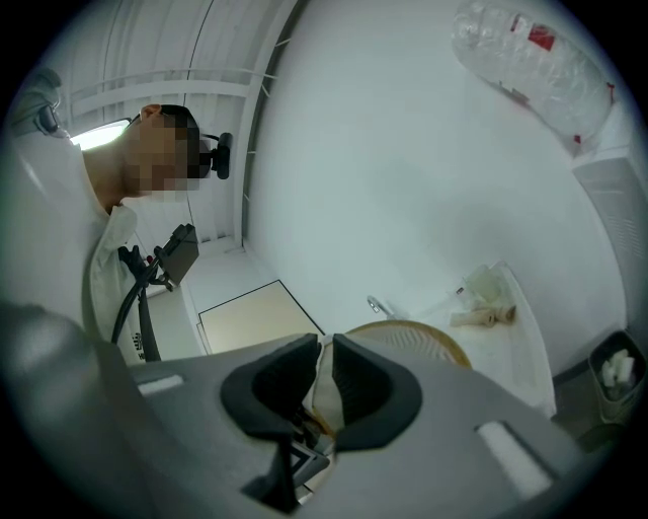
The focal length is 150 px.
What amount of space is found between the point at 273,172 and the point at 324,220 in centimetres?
67.2

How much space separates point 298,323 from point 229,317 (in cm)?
62.9

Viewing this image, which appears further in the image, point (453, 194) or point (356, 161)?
point (356, 161)

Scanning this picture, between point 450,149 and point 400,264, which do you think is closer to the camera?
point 450,149

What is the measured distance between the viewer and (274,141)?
39.12 inches

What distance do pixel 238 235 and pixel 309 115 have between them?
178.1 centimetres

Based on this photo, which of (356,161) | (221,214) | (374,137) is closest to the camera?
(374,137)

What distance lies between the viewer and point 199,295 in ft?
4.864

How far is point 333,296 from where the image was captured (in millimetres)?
1023

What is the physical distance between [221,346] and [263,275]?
38.23 inches

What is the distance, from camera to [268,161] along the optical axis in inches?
44.52

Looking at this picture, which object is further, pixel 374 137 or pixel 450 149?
pixel 374 137

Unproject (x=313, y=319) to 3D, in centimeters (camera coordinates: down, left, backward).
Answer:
(57.1, 10.5, -133.1)

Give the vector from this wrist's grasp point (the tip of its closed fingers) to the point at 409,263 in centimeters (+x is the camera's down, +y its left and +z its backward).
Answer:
(-2.9, -36.3, -48.7)

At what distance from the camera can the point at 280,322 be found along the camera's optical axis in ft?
4.150

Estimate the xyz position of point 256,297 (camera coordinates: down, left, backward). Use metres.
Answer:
(0.395, 0.669, -1.398)

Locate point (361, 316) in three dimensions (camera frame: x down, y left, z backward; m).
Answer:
(0.363, -0.226, -0.881)

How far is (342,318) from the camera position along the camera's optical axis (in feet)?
3.360

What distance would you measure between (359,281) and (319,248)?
33.8cm

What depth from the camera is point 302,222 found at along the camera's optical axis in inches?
40.69

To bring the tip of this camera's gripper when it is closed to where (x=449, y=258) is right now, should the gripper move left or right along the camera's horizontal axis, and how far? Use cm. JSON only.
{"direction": "right", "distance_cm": 46.5}

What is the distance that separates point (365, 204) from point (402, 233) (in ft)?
0.707

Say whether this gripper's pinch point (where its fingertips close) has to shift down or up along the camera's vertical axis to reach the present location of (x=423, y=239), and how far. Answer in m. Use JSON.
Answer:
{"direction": "up", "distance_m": 0.120}

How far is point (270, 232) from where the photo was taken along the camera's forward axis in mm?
1423

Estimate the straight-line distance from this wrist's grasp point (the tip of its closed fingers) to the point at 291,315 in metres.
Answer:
1.357

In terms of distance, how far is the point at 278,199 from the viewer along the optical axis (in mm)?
1168

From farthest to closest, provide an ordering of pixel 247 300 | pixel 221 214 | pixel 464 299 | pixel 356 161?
pixel 221 214 → pixel 247 300 → pixel 356 161 → pixel 464 299
